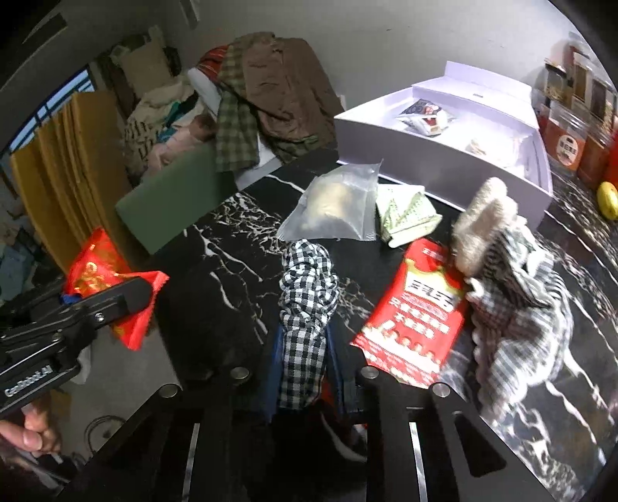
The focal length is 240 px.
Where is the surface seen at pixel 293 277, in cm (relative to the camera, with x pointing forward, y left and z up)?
(12.1, 0.6, -0.7)

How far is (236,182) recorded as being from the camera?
2.364ft

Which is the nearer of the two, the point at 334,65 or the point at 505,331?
the point at 505,331

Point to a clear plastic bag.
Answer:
(332,205)

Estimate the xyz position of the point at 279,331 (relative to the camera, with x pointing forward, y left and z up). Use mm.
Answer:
(105, 12, -31)

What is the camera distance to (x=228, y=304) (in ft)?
0.561

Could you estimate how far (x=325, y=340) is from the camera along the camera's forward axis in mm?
107

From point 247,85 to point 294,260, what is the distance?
68.1 centimetres

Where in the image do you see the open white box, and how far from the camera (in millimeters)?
(444, 170), 167 millimeters

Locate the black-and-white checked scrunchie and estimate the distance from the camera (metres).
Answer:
(307, 294), 0.115 metres

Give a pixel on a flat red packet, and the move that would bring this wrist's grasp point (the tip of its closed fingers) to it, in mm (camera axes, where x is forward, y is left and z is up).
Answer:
(417,309), offset (0, -66, 9)

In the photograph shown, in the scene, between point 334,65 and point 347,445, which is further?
point 334,65

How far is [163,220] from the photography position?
2.775 feet

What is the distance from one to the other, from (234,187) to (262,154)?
1.021 ft

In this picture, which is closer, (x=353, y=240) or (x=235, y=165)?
(x=353, y=240)

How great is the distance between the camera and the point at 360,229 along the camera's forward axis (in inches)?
6.34

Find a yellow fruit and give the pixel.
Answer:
(606, 201)

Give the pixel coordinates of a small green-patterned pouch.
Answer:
(406, 216)

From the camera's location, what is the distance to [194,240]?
0.747 feet

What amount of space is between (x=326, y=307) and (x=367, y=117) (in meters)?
0.246

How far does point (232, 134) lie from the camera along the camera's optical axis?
0.602 metres

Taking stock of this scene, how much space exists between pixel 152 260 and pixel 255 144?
561mm

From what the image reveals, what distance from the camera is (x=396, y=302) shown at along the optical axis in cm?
13.5
